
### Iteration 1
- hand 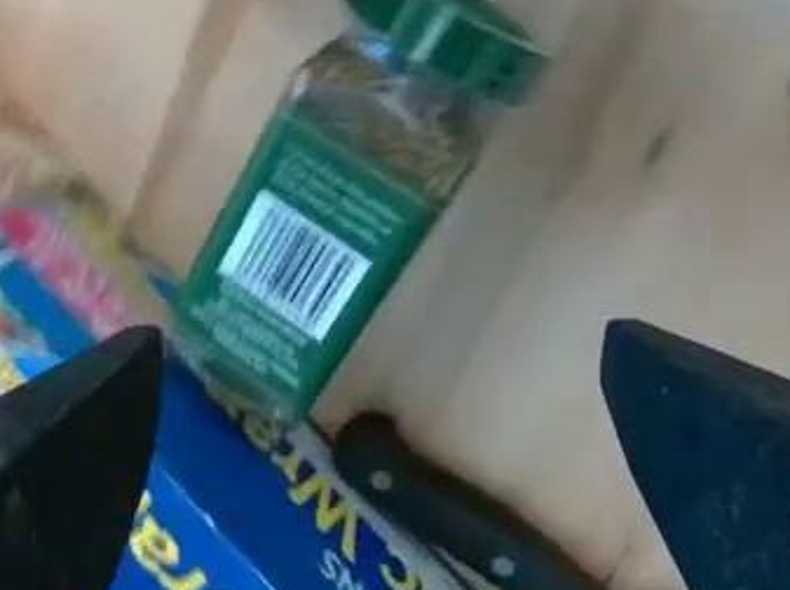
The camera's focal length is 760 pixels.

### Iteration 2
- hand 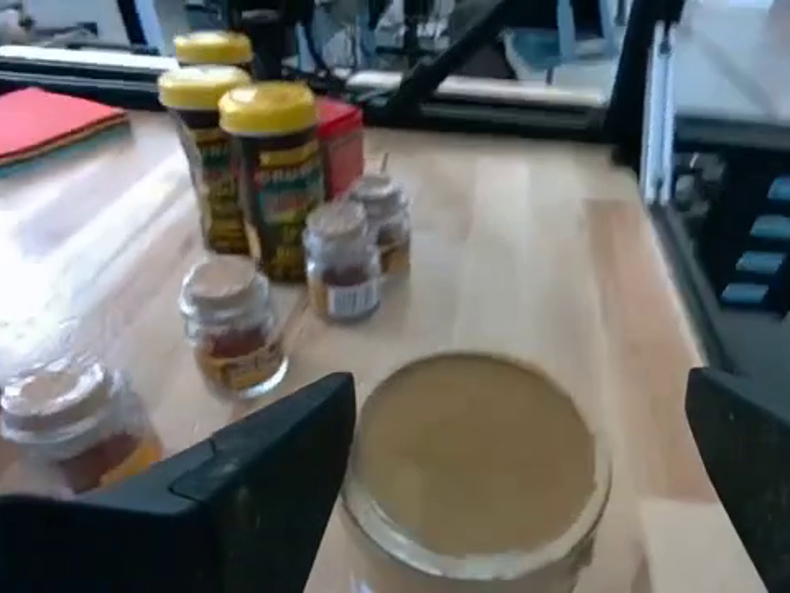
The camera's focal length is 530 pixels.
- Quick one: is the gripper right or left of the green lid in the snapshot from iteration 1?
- Left
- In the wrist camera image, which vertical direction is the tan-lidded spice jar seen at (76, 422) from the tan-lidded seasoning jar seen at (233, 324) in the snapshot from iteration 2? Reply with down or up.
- Down
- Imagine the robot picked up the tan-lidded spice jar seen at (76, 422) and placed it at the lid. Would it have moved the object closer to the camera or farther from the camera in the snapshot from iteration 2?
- Farther
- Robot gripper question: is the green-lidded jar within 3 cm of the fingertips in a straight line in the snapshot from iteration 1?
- No
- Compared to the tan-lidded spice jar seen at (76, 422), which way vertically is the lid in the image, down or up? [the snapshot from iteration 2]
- Up
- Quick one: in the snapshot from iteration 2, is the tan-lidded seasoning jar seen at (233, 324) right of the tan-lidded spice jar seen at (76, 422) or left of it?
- Right
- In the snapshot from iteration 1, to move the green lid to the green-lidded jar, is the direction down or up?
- Down
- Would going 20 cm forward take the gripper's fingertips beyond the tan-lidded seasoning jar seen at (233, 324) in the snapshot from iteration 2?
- Yes
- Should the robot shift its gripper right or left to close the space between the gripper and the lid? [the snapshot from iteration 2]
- Left
